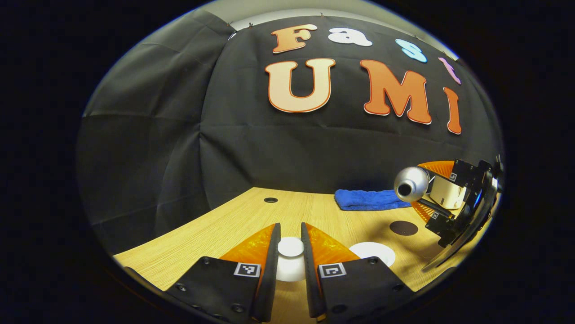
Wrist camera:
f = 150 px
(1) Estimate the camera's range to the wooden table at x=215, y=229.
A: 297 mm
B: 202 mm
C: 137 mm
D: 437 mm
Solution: A
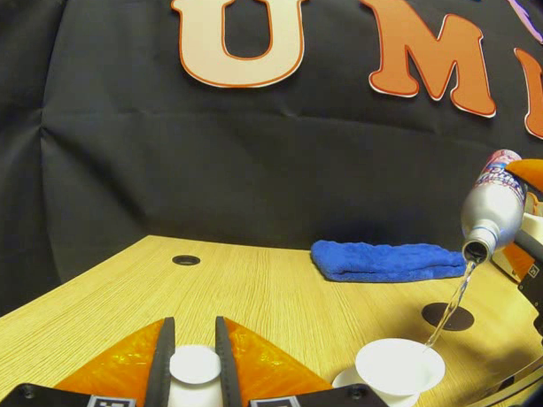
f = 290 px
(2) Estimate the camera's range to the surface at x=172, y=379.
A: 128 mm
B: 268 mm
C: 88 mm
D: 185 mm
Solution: C
